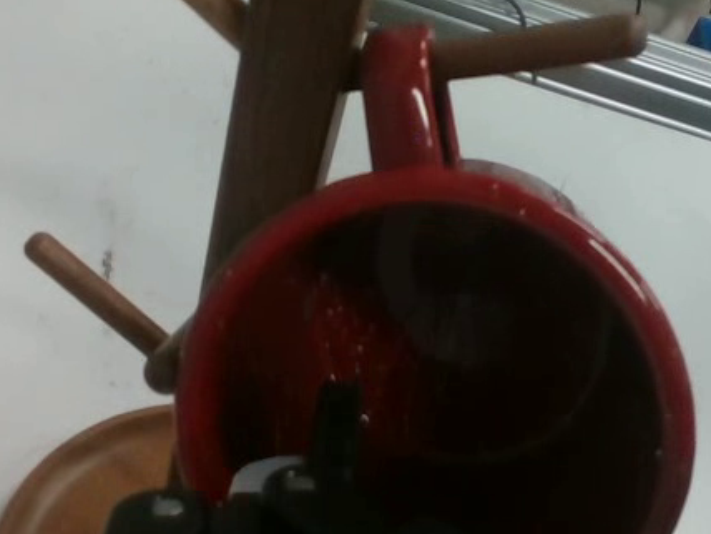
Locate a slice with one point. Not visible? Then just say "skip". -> skip
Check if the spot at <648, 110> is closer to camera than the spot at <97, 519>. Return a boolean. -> False
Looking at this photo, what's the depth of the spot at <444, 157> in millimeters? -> About 208 mm
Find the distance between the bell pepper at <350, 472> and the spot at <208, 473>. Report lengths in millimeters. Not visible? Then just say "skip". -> skip
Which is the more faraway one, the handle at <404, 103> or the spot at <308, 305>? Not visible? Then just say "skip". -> The spot at <308, 305>
